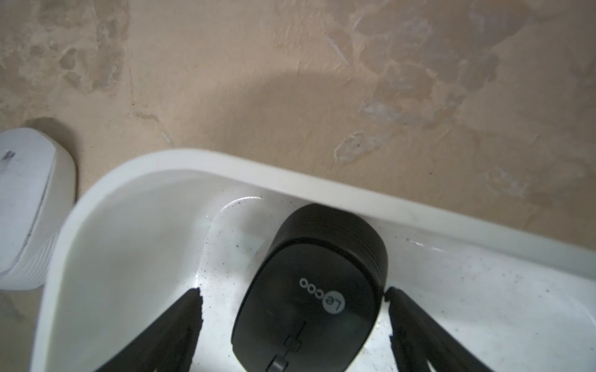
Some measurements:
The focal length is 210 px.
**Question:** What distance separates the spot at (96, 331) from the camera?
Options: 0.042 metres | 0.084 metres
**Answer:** 0.084 metres

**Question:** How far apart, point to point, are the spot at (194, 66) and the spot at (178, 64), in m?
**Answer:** 0.011 metres

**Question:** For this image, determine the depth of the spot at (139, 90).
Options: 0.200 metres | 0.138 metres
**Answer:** 0.138 metres

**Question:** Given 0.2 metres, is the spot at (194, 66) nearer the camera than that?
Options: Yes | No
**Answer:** Yes

